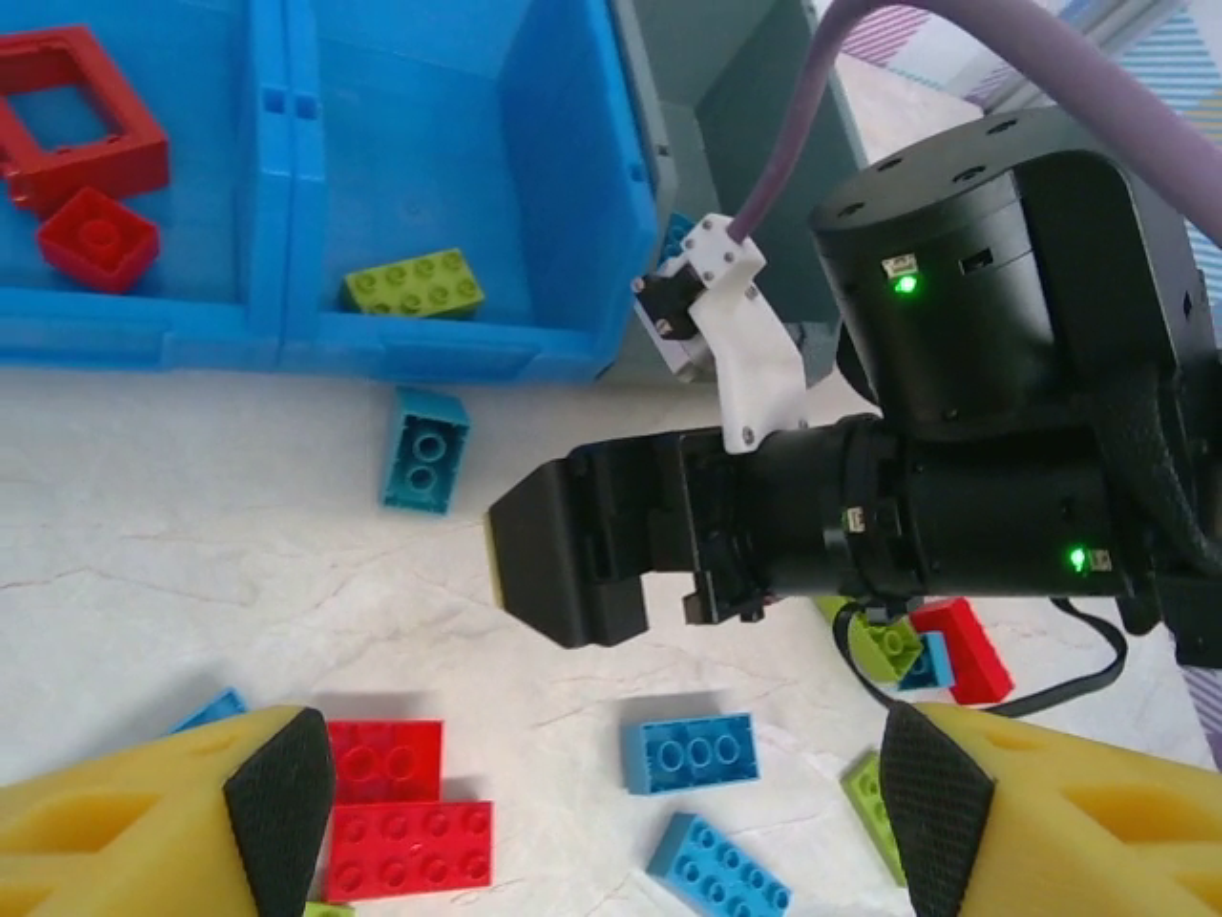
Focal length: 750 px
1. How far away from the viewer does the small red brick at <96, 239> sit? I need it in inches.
12.4in
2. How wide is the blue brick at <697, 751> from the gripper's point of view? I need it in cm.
3.1cm
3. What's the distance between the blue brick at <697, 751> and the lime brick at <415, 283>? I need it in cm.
26.8cm
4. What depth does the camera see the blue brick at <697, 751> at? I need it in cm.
36.0cm
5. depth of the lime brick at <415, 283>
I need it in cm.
37.3cm
